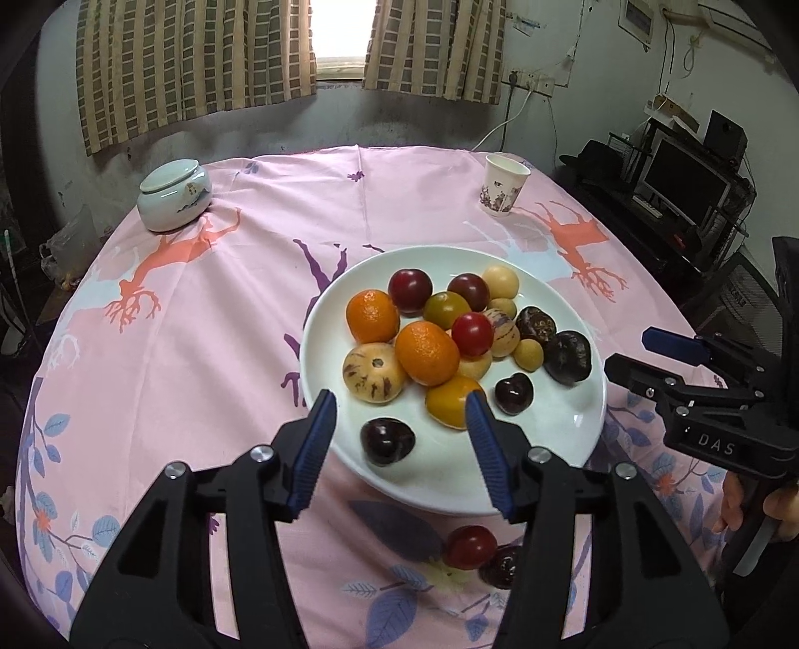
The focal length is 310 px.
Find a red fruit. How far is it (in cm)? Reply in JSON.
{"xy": [473, 332], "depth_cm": 21.0}
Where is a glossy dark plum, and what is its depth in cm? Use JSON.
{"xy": [387, 440], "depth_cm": 17.5}
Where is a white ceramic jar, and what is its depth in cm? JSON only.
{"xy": [176, 192], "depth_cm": 33.7}
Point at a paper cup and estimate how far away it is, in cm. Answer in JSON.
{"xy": [506, 176], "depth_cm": 39.2}
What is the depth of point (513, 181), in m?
0.40
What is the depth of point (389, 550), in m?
0.15
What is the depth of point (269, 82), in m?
0.66
